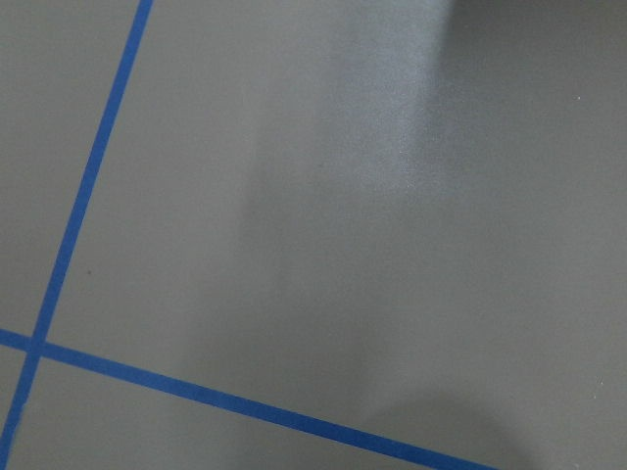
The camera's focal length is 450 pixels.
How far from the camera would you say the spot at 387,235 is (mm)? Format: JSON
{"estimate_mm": 300}

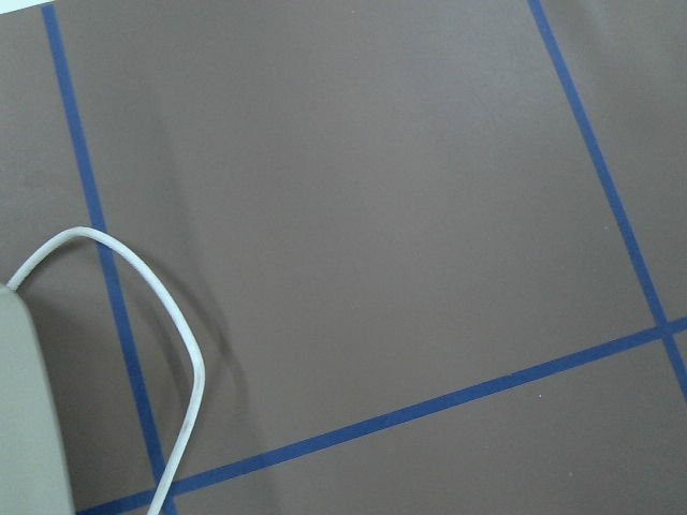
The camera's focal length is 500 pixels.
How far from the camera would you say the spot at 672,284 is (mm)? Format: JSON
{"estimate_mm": 401}

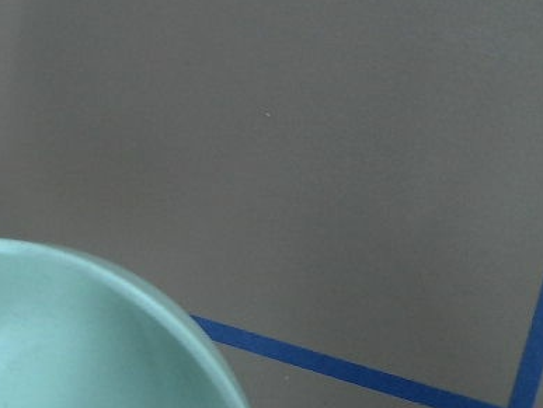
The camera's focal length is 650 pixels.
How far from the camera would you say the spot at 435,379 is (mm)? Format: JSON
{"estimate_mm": 316}

